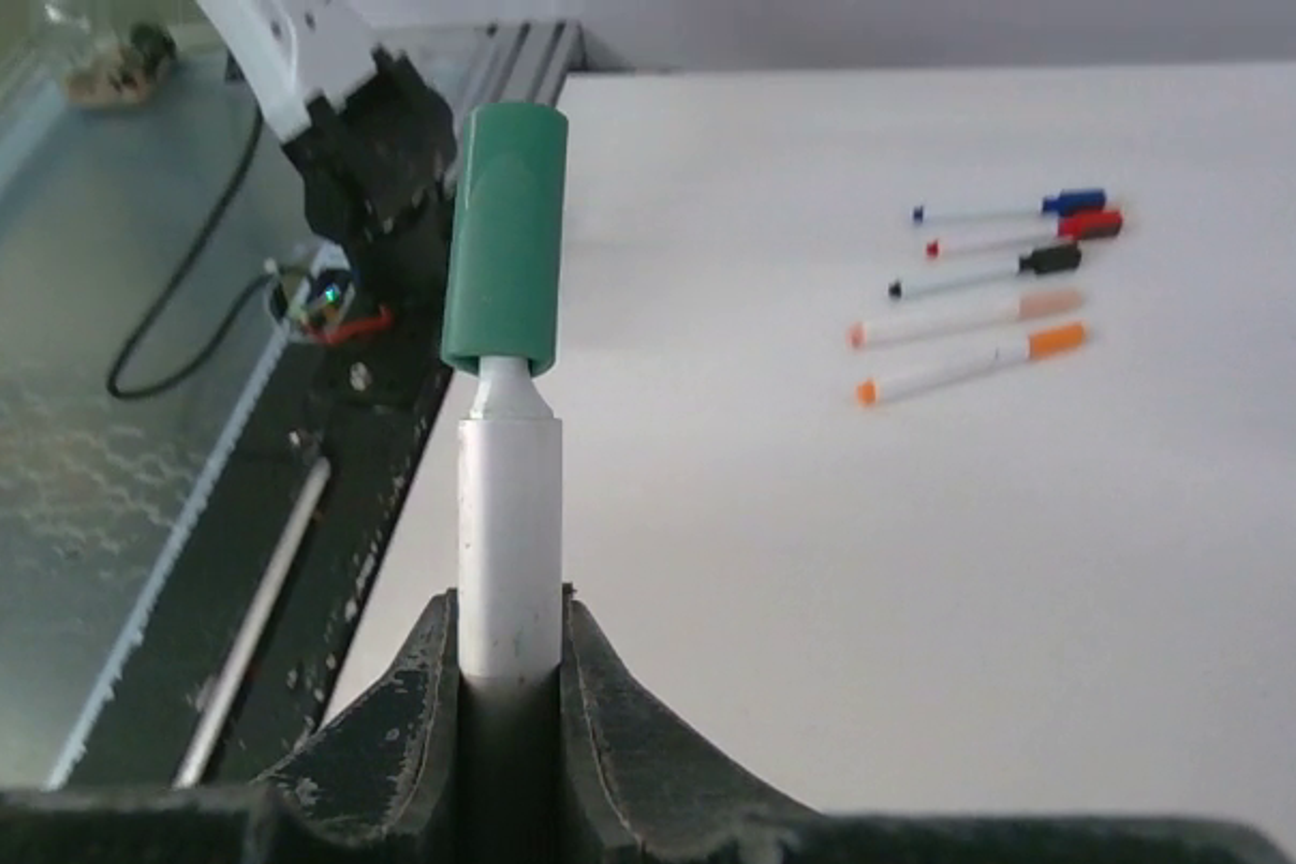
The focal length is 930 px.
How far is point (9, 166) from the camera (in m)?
0.803
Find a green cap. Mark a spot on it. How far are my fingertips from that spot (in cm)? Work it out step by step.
Where the fingertips would meet: pixel (512, 620), depth ≈ 14.9 cm
Green cap: pixel (505, 236), depth ≈ 10.2 cm
Ahead = object depth − fingertip depth = 10.2 − 14.9 = -4.7 cm
Right of the fingertips ≈ 0.0 cm
Down from the fingertips ≈ -4.8 cm
Total distance = √(ahead² + right² + down²) = √((-4.7)² + 0.0² + (-4.8)²) = 6.7 cm
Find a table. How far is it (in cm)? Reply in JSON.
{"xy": [1106, 644], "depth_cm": 40.8}
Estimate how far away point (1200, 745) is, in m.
0.378
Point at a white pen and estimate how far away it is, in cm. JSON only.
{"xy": [507, 515], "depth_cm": 10.4}
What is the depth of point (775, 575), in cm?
45.7
